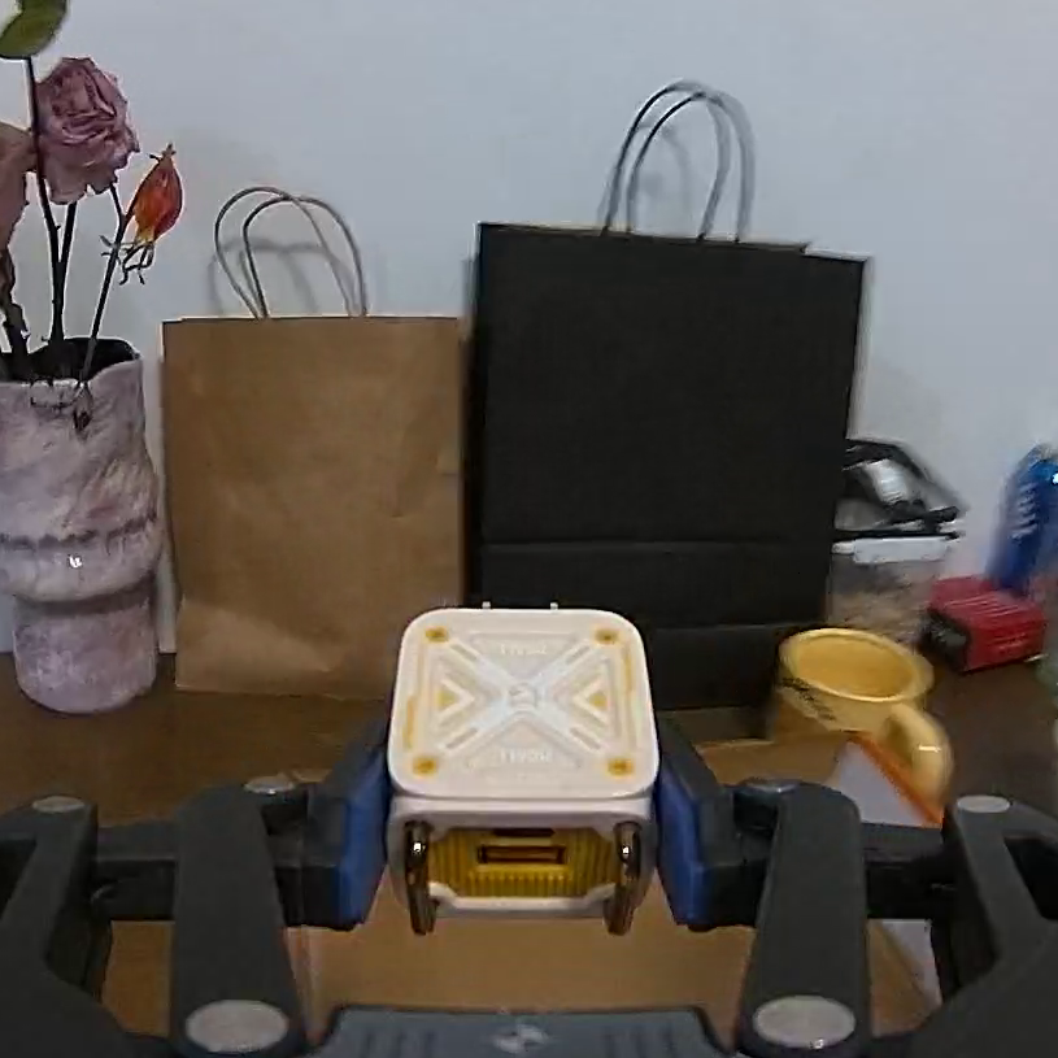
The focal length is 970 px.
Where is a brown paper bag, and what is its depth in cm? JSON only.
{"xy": [310, 497], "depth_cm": 64.4}
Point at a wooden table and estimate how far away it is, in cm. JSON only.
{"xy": [38, 744], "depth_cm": 58.1}
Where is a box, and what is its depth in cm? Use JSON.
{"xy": [531, 965], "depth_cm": 44.4}
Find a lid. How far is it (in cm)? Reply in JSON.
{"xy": [898, 521], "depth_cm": 68.4}
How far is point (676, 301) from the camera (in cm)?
59.7
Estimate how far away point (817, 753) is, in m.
0.542
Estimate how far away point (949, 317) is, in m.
0.745
